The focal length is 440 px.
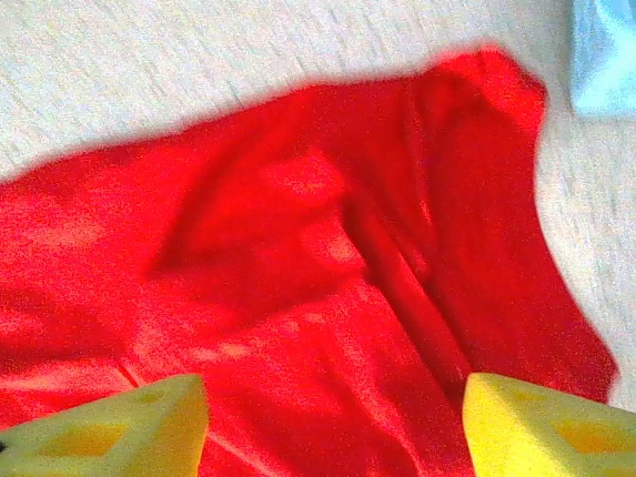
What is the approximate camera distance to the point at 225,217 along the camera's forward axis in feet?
0.827

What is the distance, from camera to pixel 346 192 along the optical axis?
0.233m

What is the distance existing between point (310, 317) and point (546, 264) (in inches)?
4.86

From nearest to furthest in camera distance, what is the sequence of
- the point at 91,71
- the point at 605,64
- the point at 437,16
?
the point at 605,64 < the point at 437,16 < the point at 91,71

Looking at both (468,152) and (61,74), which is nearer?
(468,152)

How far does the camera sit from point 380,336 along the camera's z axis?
21.7 centimetres

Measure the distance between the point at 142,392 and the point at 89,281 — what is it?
0.685 ft

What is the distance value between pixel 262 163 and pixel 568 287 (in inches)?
6.96

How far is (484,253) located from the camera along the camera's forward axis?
222 mm

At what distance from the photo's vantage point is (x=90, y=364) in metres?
0.254

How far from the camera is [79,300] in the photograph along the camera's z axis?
26.6 centimetres

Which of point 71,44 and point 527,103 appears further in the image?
point 71,44

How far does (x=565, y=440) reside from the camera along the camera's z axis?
0.069 meters

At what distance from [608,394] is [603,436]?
0.551 ft

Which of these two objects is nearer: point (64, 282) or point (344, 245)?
point (344, 245)

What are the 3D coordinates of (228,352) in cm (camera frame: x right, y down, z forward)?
(-4.7, 6.0, 22.9)

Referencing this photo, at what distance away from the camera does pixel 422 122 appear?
9.20 inches

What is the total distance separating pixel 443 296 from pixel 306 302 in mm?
70

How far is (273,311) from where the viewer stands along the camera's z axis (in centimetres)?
23.0

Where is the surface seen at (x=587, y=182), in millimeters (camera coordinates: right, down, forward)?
(140, -29, 220)

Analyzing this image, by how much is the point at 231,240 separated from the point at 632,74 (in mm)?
207

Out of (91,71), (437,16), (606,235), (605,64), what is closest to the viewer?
(605,64)

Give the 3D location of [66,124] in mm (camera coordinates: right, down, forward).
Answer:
(-176, -80, 305)
